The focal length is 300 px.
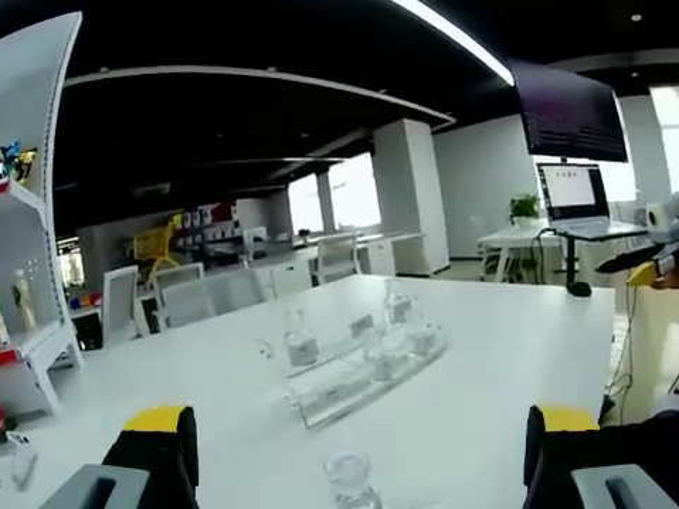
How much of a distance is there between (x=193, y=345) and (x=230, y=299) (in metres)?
0.42

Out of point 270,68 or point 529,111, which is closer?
point 529,111

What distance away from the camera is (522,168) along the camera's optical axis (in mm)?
4218

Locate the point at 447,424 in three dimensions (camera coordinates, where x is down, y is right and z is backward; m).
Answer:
(0.231, 0.144, -0.341)

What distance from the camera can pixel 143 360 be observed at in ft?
2.30

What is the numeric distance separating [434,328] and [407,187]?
422.8cm

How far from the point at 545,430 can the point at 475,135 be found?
572.6 centimetres

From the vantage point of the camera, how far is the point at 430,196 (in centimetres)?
462.8

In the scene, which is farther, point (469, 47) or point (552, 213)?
point (469, 47)

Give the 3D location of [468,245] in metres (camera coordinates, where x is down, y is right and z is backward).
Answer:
(-0.171, 2.400, -5.243)

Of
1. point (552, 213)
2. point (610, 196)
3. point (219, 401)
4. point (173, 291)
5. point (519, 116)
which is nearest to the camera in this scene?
point (219, 401)

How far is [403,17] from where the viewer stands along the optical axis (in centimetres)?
219.6

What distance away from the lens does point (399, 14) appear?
84.59 inches

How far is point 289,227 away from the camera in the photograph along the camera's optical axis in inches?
253.80

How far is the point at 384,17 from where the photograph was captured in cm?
219.2

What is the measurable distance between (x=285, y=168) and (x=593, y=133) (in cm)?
593.5

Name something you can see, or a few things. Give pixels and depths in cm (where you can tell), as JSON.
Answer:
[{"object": "clear acrylic reagent rack", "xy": [365, 370]}, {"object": "white table", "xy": [492, 401], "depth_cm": 36.1}]

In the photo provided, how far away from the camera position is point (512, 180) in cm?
439.4
